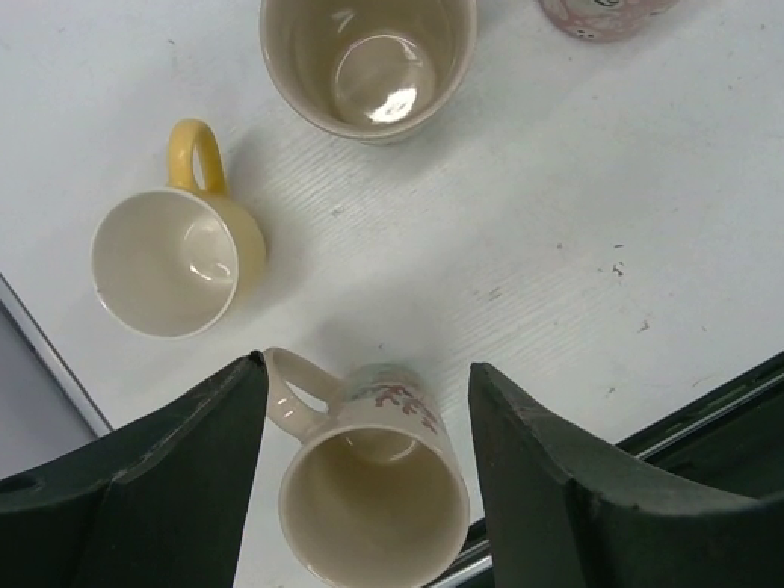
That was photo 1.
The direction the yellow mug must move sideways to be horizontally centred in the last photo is right.
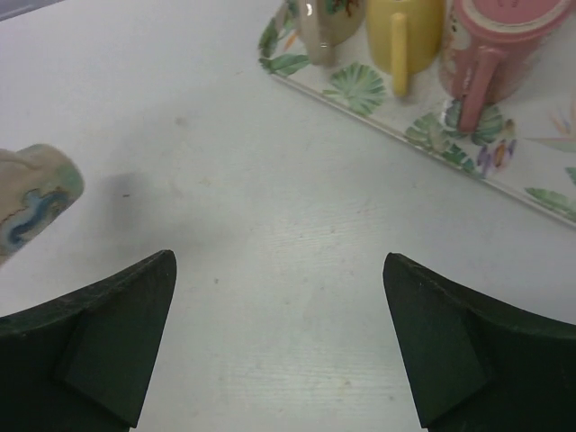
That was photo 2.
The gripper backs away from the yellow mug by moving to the left.
